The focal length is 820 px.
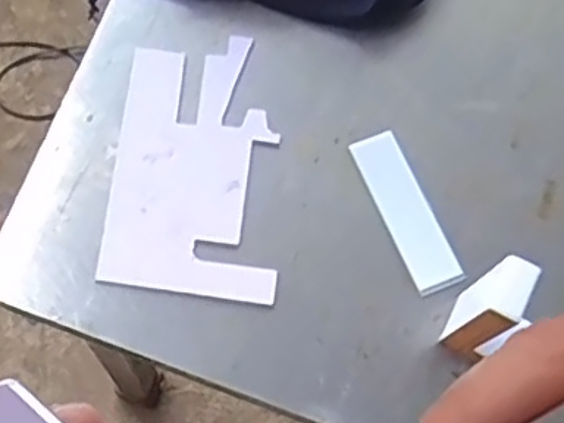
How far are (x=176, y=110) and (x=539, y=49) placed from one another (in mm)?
321

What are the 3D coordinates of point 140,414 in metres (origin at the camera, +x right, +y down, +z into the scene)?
(-0.243, 0.350, 1.389)

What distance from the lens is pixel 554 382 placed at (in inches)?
7.43

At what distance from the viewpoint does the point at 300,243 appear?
0.669 m

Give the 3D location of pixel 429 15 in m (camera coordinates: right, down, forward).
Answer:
(0.127, -0.171, 0.743)

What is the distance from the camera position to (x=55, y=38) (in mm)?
1654

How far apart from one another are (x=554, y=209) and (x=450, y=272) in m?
0.106

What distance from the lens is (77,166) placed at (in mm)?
673

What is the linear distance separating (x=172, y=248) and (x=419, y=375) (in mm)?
216

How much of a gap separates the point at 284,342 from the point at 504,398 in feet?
1.504

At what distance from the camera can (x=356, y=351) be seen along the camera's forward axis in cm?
64.8

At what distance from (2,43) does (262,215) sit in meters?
1.123

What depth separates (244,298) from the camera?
646mm

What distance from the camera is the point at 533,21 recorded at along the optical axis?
764 mm

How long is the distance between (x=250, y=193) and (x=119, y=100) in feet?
0.459

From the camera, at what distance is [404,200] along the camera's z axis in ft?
2.267

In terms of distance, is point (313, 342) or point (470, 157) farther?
point (470, 157)

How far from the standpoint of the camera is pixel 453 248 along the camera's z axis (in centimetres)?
68.1

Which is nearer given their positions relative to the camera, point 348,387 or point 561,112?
point 348,387

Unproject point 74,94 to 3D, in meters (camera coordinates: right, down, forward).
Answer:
(-0.180, -0.102, 0.704)

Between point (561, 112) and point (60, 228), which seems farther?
point (561, 112)
